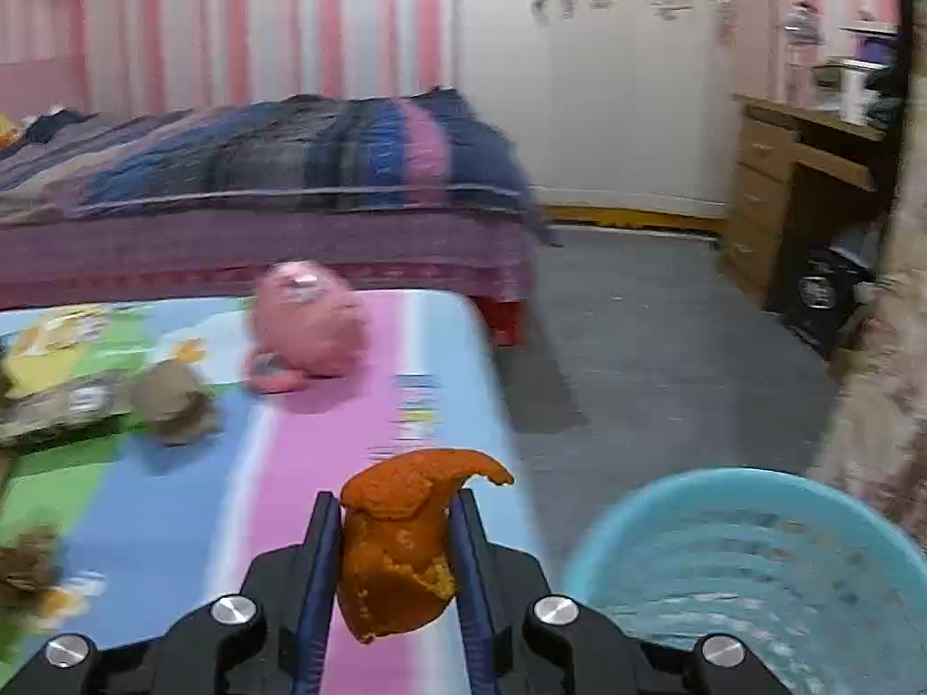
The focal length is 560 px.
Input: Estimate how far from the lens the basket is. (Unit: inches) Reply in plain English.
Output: That's 11.5 inches.
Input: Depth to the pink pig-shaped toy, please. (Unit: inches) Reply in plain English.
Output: Approximately 15.6 inches.
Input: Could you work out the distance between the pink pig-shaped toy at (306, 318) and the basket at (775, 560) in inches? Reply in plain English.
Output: About 14.7 inches apart.
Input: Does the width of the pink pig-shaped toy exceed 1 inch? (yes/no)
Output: yes
